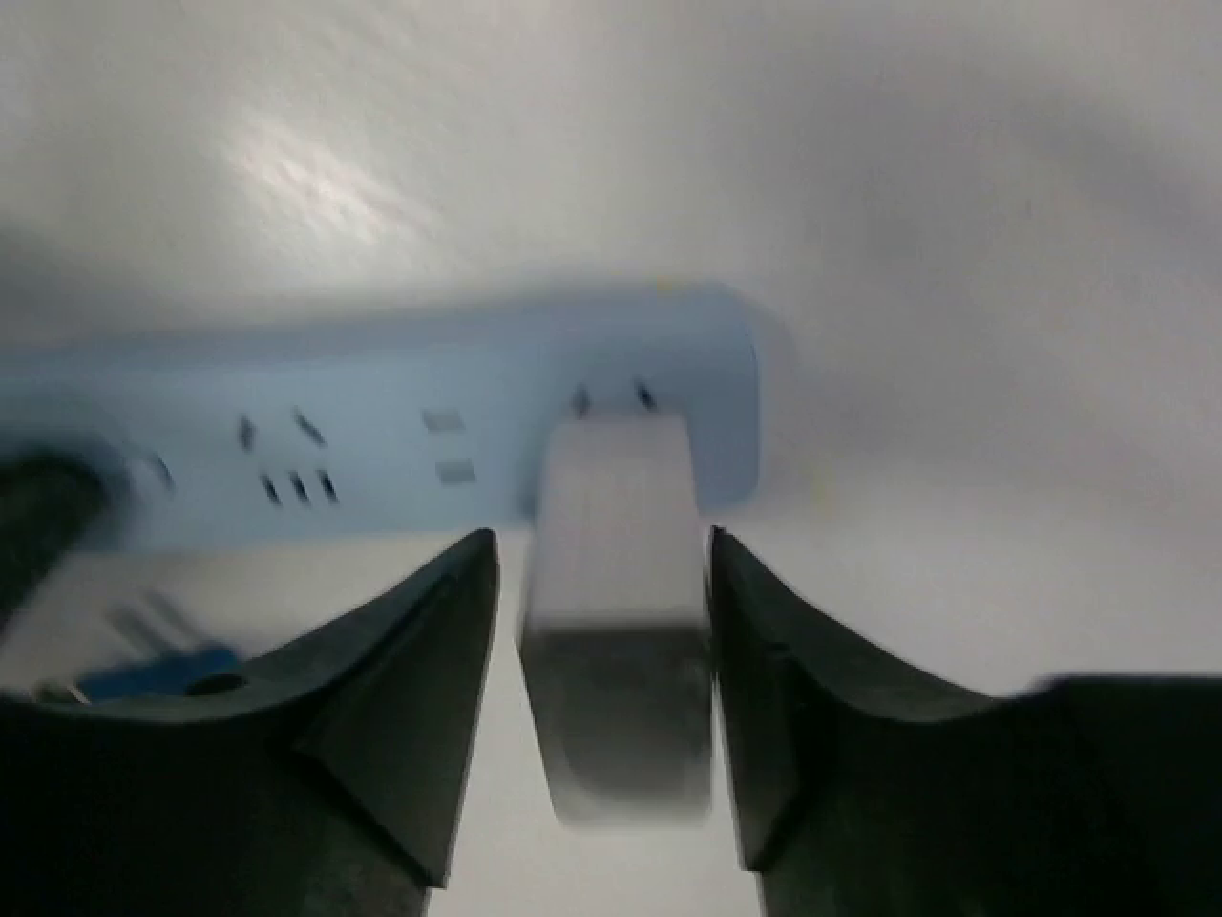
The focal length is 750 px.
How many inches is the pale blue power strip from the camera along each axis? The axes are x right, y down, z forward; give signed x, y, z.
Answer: (-1.9, -0.2, 6.0)
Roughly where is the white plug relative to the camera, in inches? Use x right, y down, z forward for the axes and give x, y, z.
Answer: (-0.1, 0.7, 4.3)
